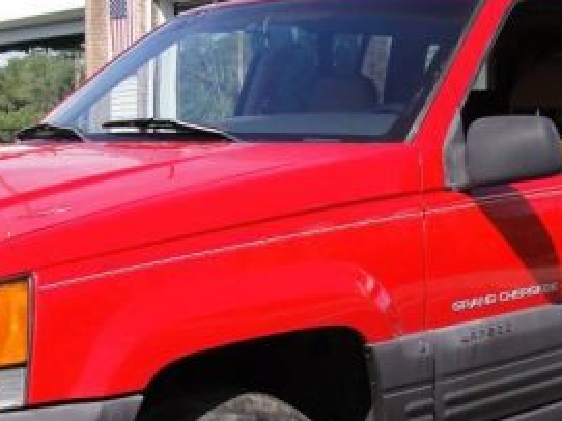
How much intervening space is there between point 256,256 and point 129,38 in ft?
83.2

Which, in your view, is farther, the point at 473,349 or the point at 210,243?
the point at 473,349

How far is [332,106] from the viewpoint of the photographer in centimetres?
447

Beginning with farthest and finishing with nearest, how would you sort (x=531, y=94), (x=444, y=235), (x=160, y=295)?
1. (x=531, y=94)
2. (x=444, y=235)
3. (x=160, y=295)

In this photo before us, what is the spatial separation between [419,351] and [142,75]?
1818mm

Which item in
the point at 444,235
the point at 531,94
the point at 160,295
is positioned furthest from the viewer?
the point at 531,94

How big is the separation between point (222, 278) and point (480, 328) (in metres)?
1.06

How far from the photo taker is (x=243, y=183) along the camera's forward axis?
145 inches

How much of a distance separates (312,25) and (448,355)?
53.7 inches

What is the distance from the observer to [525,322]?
4431mm

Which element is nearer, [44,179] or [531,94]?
[44,179]

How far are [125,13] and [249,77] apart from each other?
24105 millimetres

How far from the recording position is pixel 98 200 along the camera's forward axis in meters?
3.50

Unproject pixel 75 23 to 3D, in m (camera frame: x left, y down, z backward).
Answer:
(4.65, -4.21, -31.18)

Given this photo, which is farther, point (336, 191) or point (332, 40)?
point (332, 40)

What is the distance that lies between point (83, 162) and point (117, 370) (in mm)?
958

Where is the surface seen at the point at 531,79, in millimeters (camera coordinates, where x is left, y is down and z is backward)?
(-967, -501, -5366)

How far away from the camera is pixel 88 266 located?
330 centimetres

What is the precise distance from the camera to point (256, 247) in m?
3.65

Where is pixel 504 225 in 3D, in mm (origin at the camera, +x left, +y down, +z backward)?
(-712, 48, -4386)

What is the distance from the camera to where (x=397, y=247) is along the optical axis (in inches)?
158

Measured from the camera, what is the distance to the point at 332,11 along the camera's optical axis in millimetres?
4869

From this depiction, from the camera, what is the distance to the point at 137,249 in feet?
11.1
